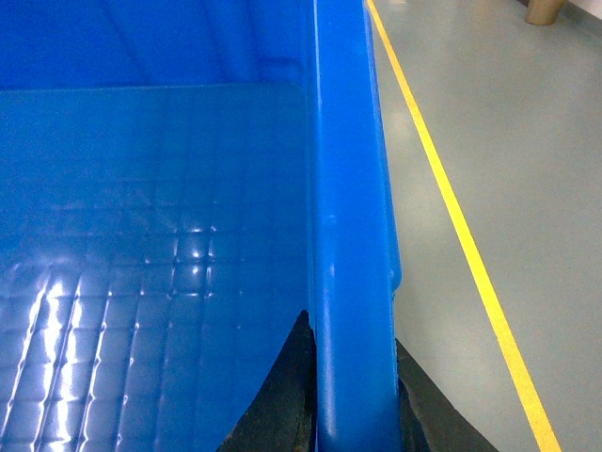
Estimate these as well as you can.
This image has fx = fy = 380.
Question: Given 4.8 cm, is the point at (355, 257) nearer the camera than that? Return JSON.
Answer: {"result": false}

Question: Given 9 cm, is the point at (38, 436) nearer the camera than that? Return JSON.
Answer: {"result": false}

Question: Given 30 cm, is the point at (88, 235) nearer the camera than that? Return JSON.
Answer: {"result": true}

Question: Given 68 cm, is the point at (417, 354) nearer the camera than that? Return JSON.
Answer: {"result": false}

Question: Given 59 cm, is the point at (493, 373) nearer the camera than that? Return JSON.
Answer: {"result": false}

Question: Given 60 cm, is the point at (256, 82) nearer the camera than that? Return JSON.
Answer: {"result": true}

